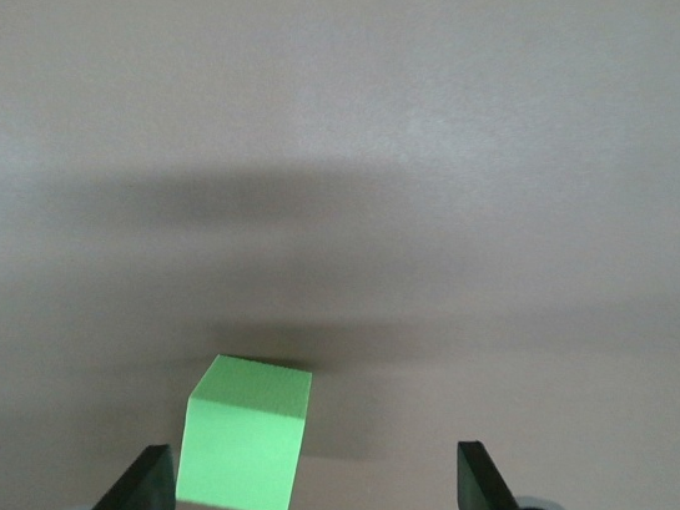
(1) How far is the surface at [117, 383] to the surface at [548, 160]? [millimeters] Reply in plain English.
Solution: Estimated: 293 millimeters.
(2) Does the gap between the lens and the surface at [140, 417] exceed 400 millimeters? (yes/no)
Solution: no
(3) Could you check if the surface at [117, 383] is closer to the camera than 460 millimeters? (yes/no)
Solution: yes
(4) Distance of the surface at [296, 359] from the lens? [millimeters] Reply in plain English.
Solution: Somewhere near 298 millimeters.
